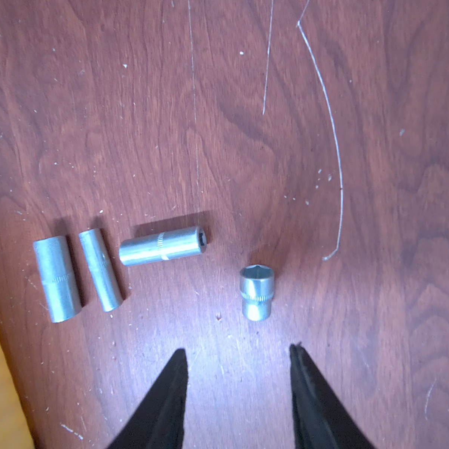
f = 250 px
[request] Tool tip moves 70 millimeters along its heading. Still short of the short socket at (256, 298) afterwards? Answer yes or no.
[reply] no
